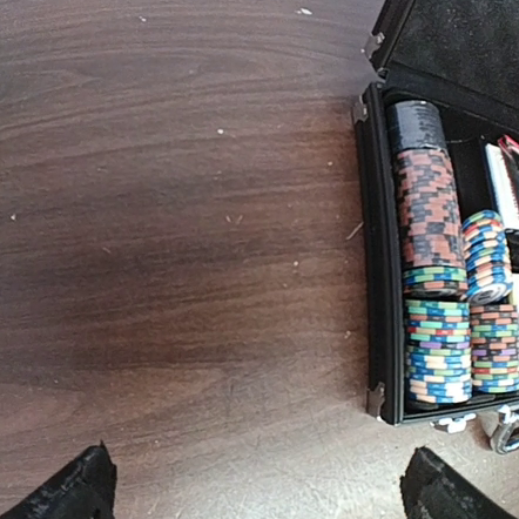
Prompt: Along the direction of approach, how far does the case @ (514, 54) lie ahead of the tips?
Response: 19.4 centimetres

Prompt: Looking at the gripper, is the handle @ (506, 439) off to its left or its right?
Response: right

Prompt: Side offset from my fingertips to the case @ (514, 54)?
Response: 18.2 centimetres right

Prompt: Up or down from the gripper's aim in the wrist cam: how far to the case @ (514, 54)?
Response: 13.9 centimetres up

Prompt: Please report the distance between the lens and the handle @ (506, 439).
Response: 20.9 centimetres

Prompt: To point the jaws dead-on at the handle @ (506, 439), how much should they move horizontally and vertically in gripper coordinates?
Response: 16.5 centimetres right, 10.2 centimetres down

